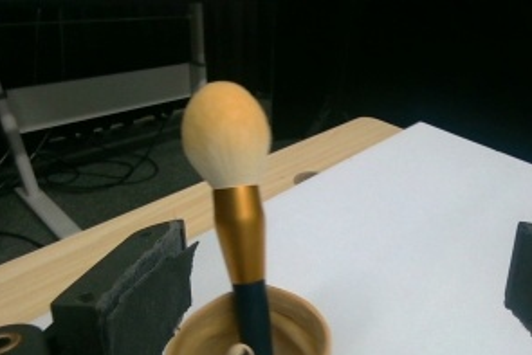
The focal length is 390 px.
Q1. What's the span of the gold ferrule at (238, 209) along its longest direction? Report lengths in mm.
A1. ~45 millimeters

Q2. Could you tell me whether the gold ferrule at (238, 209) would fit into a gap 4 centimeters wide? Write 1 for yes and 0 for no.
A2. 1

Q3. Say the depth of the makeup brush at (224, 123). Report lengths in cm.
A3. ~17.6 centimeters

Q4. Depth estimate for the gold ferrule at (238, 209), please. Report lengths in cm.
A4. ~18.2 centimeters

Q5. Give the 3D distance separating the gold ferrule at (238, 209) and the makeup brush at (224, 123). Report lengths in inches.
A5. ~1.6 inches

